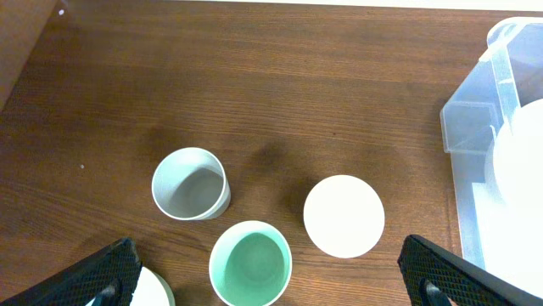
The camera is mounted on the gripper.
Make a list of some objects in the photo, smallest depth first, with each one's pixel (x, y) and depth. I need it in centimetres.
- clear plastic bin: [507, 77], 24.6 cm
- white round lid: [344, 216], 26.3 cm
- green cup: [250, 263], 33.0 cm
- white cup: [189, 184], 35.8 cm

